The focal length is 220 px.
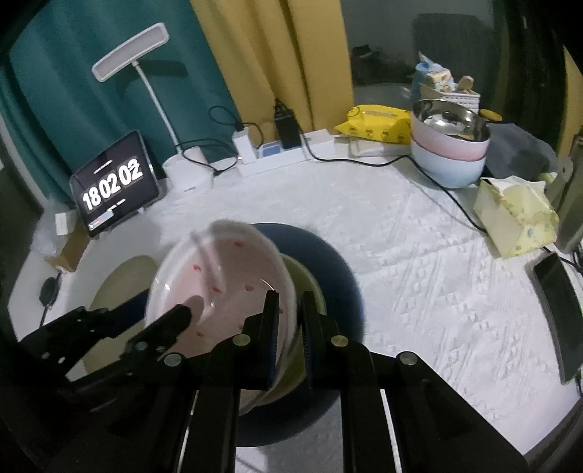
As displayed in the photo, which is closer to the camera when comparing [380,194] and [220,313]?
[220,313]

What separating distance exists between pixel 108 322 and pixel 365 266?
237 mm

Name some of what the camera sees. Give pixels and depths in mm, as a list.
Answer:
- dark blue plate (338, 276): 137 mm

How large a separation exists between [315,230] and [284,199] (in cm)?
8.3

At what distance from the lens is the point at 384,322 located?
0.181 m

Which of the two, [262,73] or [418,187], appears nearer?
[418,187]

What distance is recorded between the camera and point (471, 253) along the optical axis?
19.1 centimetres

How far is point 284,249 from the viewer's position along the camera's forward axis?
0.165 metres

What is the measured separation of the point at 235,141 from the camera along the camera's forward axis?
357mm

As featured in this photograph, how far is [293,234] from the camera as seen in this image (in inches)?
6.73

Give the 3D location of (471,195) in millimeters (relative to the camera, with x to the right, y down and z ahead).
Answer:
(261, -59, 238)

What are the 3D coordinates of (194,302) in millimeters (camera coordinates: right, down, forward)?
(-72, 50, 155)

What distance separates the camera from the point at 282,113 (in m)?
0.347

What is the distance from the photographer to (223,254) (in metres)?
0.160

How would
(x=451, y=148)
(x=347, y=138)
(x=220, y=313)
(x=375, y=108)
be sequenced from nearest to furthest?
(x=220, y=313) < (x=451, y=148) < (x=375, y=108) < (x=347, y=138)

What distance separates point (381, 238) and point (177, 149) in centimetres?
41.2

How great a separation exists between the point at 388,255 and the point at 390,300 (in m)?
0.054

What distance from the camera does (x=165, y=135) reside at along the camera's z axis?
390 mm
